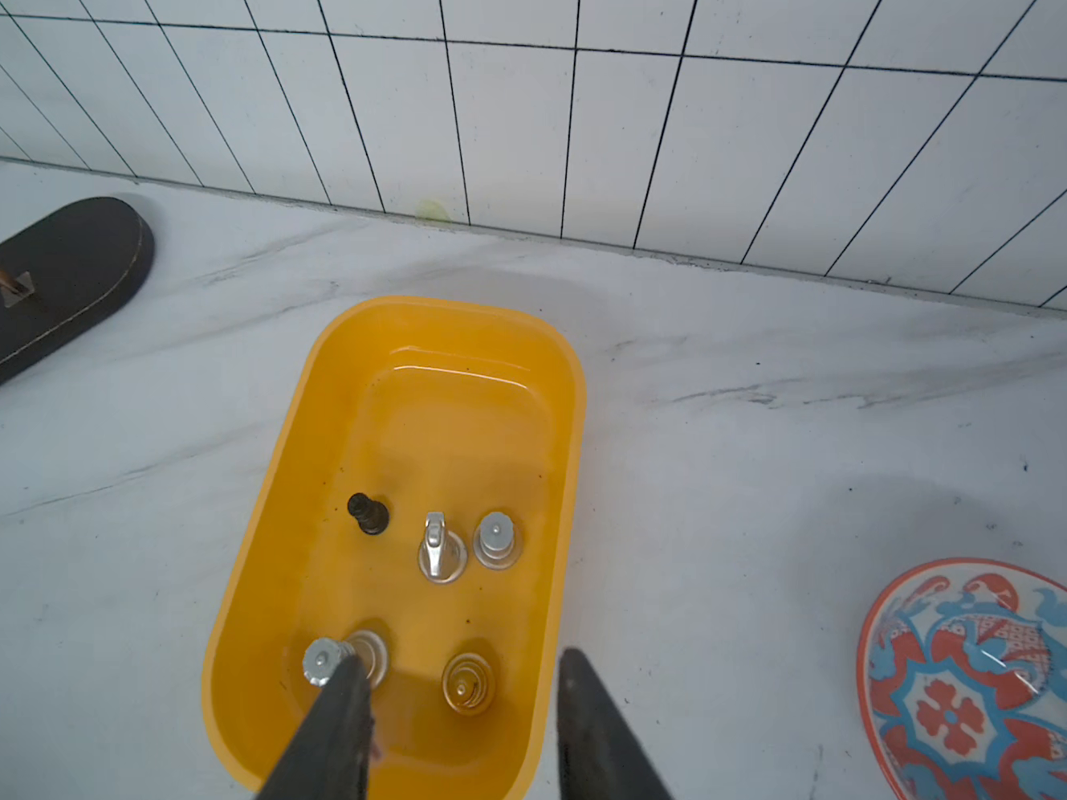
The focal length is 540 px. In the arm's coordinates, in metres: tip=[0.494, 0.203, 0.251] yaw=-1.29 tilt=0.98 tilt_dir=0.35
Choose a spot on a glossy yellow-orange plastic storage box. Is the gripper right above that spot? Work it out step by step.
Glossy yellow-orange plastic storage box: at (276, 531)
Going straight down, the gripper lands at: (501, 696)
Gap right in the image ≈ -0.123 m
Gap up in the image ≈ 0.074 m
Image right, in the arm's axes = (cos(yaw), sin(yaw)) = (cos(-1.29), sin(-1.29)) = (0.277, -0.961)
Image up, in the arm's axes = (-sin(yaw), cos(yaw)) = (0.961, 0.277)
Move = gap right × image right + gap up × image up = -0.123 × (0.277, -0.961) + 0.074 × (0.961, 0.277) = (0.037, 0.139) m
New position = tip + move = (0.494, 0.203) + (0.037, 0.139) = (0.531, 0.342) m
Distance to move = √(0.037² + 0.139²) = 0.144 m
Lined up (within 0.02 m)? 0.144 ≥ 0.02, so no
